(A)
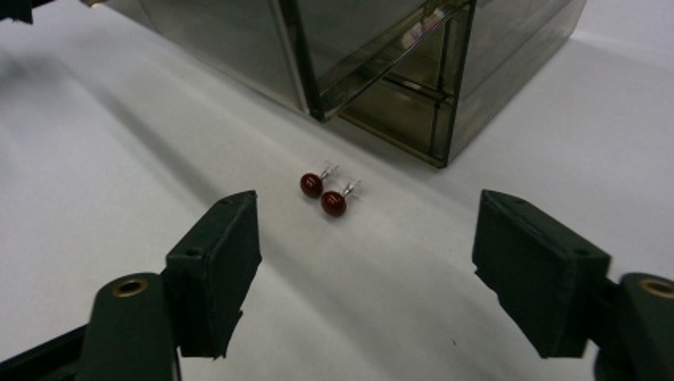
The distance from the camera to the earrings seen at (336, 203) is 141 millimetres.
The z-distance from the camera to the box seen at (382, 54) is 84 millimetres.
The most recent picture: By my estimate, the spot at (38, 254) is 154 millimetres from the camera.
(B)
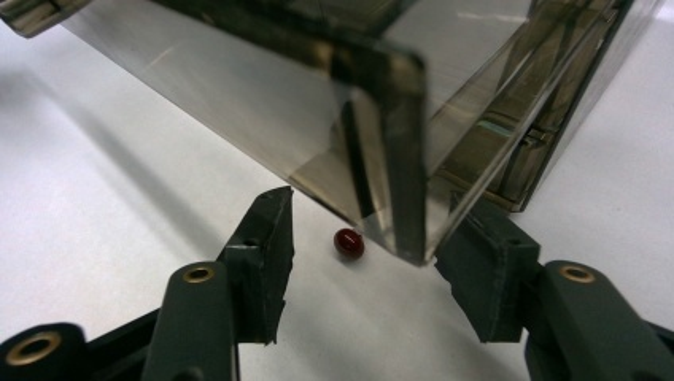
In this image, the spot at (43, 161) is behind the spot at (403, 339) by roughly 81 millimetres.
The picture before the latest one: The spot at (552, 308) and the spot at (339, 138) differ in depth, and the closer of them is the spot at (552, 308).
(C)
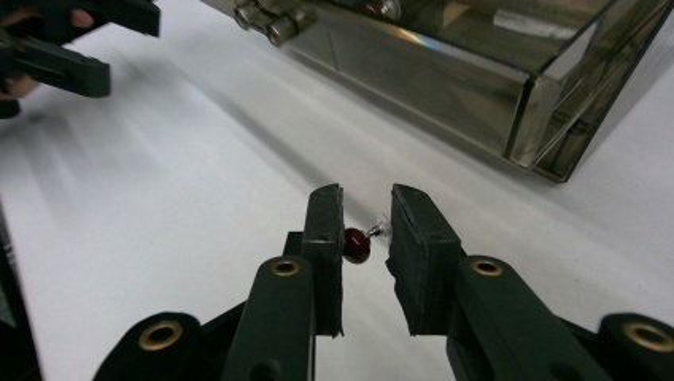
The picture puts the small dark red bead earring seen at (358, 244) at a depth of 88 millimetres.
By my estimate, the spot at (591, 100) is 127 millimetres from the camera.
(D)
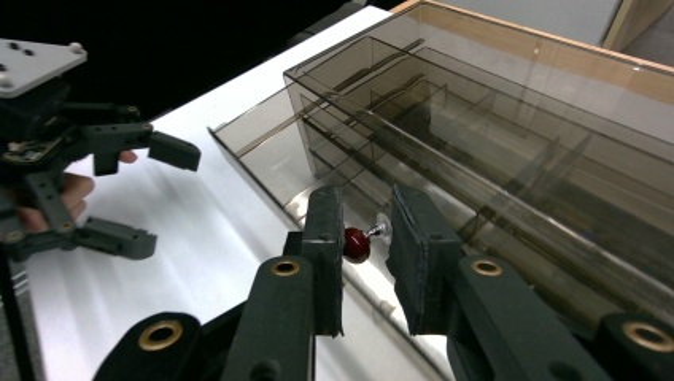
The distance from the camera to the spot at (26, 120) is 208 millimetres.
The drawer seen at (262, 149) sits 246 millimetres from the camera.
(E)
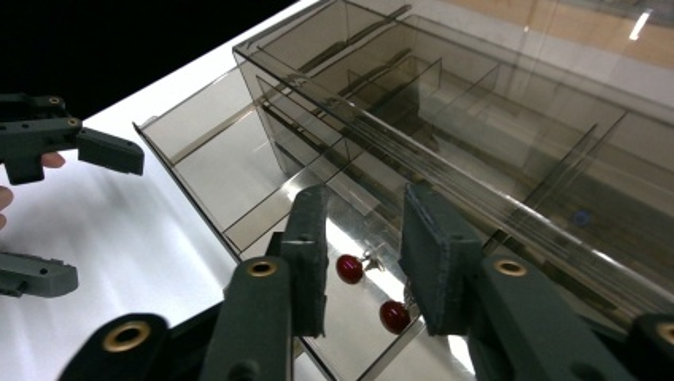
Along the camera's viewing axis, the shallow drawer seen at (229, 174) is 274 millimetres out.
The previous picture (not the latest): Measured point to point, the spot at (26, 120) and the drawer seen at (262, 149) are 142 millimetres apart.
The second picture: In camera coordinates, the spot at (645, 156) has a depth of 123 millimetres.
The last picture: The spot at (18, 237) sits 267 millimetres from the camera.
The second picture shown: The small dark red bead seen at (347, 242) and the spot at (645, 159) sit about 110 millimetres from each other.
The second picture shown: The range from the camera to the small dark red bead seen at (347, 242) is 115 millimetres.
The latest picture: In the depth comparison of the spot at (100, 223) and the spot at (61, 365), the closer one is the spot at (61, 365).
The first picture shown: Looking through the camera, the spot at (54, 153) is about 200 millimetres away.
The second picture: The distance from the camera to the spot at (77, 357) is 48 millimetres.
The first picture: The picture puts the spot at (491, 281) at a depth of 84 millimetres.
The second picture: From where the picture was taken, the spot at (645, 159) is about 122 millimetres away.
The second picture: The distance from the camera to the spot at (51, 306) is 130 millimetres.
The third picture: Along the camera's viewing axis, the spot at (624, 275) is 139 millimetres out.
